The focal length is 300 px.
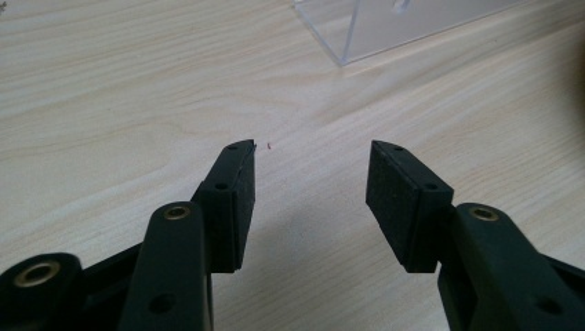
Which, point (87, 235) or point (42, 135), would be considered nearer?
point (87, 235)

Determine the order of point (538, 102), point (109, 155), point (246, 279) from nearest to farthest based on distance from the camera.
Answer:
point (246, 279)
point (109, 155)
point (538, 102)

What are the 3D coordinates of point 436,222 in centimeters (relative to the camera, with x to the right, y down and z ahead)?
(3.7, 1.5, 7.7)

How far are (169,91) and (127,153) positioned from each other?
0.043m

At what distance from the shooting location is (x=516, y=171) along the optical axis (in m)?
0.157

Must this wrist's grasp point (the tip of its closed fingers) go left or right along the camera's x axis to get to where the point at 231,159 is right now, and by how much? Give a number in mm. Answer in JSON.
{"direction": "left", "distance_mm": 29}

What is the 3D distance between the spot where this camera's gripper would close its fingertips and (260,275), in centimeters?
5.3

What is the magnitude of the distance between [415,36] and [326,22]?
2.37 inches

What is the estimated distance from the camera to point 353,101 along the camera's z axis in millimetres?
174

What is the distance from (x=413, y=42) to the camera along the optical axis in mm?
200

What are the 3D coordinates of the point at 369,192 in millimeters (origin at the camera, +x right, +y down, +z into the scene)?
(28, 10, 111)

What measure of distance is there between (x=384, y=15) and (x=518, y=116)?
99 millimetres

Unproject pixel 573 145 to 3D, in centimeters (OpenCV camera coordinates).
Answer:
(15.8, -1.1, 16.7)

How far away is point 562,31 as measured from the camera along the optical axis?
21.3 cm

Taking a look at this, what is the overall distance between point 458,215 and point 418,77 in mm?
139

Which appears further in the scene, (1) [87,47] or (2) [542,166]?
(1) [87,47]

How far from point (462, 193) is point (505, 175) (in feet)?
0.094

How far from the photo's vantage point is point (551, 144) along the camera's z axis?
167 millimetres

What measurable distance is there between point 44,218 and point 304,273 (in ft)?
0.389

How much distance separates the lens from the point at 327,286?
0.126 m

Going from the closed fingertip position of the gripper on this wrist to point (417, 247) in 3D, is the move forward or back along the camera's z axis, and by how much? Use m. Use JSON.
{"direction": "back", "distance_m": 0.032}

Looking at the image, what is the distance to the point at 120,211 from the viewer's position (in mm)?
136

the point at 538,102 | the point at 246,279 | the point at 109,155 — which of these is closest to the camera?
the point at 246,279

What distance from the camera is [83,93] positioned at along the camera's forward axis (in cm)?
16.7

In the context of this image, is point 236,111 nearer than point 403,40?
Yes

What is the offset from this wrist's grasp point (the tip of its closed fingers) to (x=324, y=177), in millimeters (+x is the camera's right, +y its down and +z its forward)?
(6, 4, 39)

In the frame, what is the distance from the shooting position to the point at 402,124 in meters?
0.168
